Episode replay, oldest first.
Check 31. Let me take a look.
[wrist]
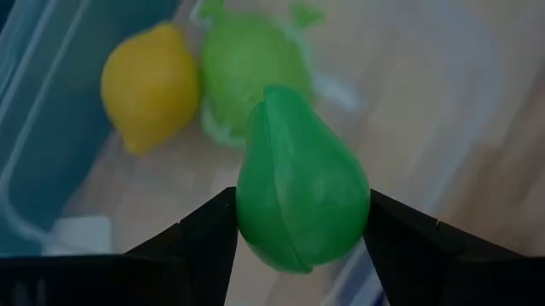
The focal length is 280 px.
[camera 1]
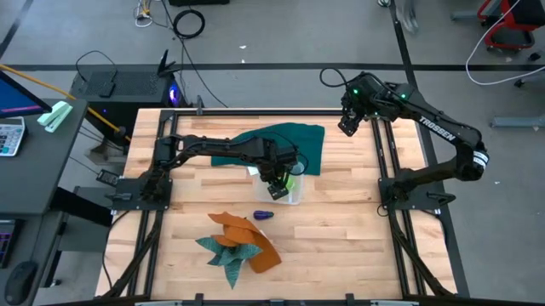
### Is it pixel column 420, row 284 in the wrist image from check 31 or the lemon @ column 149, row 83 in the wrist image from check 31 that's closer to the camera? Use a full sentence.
Between pixel column 420, row 284 in the wrist image from check 31 and the lemon @ column 149, row 83 in the wrist image from check 31, the lens is nearest to pixel column 420, row 284 in the wrist image from check 31.

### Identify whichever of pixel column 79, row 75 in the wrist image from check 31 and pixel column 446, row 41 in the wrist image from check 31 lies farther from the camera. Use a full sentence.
Of the two, pixel column 79, row 75 in the wrist image from check 31 and pixel column 446, row 41 in the wrist image from check 31, the farther is pixel column 446, row 41 in the wrist image from check 31.

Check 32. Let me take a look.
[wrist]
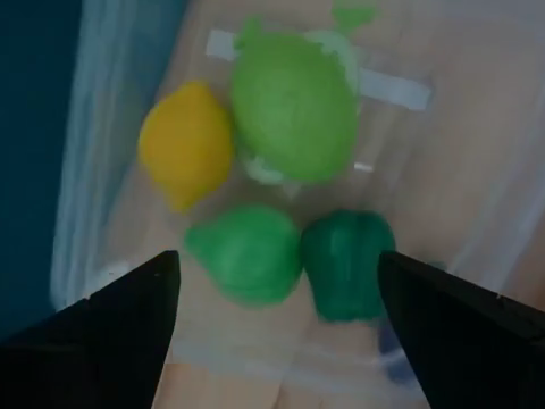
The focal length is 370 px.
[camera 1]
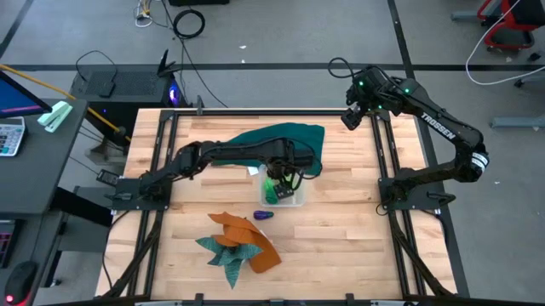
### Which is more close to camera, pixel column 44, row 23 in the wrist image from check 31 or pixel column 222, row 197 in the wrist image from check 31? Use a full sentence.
In the depth comparison of pixel column 44, row 23 in the wrist image from check 31 and pixel column 222, row 197 in the wrist image from check 31, the closer one is pixel column 222, row 197 in the wrist image from check 31.

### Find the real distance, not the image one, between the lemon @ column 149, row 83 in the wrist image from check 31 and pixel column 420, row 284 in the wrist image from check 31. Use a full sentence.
The lemon @ column 149, row 83 in the wrist image from check 31 and pixel column 420, row 284 in the wrist image from check 31 are 0.120 meters apart.

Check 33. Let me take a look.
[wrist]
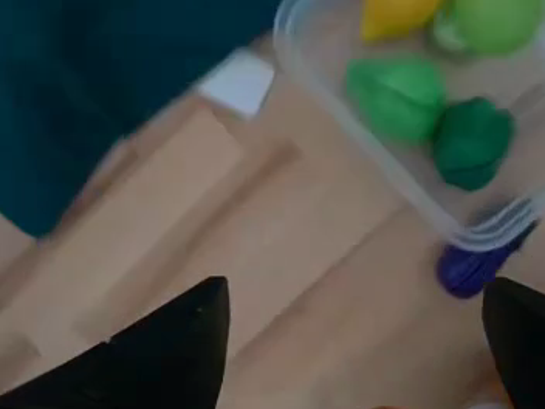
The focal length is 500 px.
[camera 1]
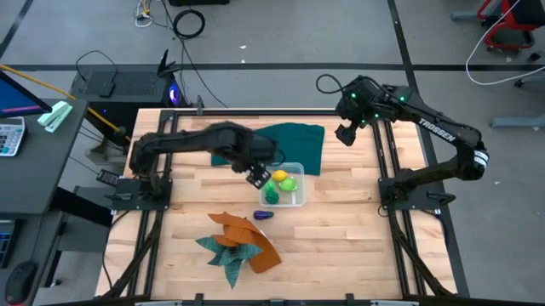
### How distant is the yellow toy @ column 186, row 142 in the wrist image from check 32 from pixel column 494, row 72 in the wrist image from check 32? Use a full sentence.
The distance from pixel column 494, row 72 in the wrist image from check 32 to the yellow toy @ column 186, row 142 in the wrist image from check 32 is 0.156 meters.

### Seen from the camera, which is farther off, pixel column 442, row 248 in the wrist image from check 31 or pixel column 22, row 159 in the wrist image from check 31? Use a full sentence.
Of pixel column 442, row 248 in the wrist image from check 31 and pixel column 22, row 159 in the wrist image from check 31, the one with the larger depth is pixel column 22, row 159 in the wrist image from check 31.

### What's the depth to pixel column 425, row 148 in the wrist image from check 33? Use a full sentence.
Pixel column 425, row 148 in the wrist image from check 33 is at a depth of 0.316 meters.

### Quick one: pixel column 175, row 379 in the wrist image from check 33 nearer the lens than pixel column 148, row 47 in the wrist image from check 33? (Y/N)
Y.

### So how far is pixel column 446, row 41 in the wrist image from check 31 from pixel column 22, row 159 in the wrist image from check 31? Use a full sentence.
The distance of pixel column 446, row 41 in the wrist image from check 31 from pixel column 22, row 159 in the wrist image from check 31 is about 0.266 meters.

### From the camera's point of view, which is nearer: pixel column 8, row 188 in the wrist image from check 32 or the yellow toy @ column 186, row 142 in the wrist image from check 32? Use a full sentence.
The nearer to the camera, of pixel column 8, row 188 in the wrist image from check 32 and the yellow toy @ column 186, row 142 in the wrist image from check 32, is the yellow toy @ column 186, row 142 in the wrist image from check 32.

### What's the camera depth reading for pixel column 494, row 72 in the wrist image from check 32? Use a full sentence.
The camera is separated from pixel column 494, row 72 in the wrist image from check 32 by 0.189 meters.

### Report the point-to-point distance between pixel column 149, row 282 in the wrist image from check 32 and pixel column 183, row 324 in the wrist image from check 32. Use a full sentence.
The Euclidean distance from pixel column 149, row 282 in the wrist image from check 32 to pixel column 183, row 324 in the wrist image from check 32 measures 0.159 meters.

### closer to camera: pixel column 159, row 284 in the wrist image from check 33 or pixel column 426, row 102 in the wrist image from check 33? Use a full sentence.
Weighing pixel column 159, row 284 in the wrist image from check 33 against pixel column 426, row 102 in the wrist image from check 33 for camera distance, the nearer is pixel column 426, row 102 in the wrist image from check 33.

